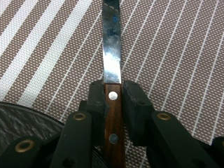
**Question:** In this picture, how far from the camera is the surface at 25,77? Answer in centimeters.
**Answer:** I'd say 11.3 centimeters.

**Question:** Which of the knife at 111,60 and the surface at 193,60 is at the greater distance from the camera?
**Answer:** The surface at 193,60 lies farther out.

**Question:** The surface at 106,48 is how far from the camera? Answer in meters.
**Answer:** 0.096 meters.

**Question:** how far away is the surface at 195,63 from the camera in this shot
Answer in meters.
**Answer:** Roughly 0.123 meters from the viewpoint.

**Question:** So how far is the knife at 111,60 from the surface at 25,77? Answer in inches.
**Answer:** About 2.7 inches.

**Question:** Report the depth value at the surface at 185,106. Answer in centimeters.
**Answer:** The depth is 11.4 centimeters.

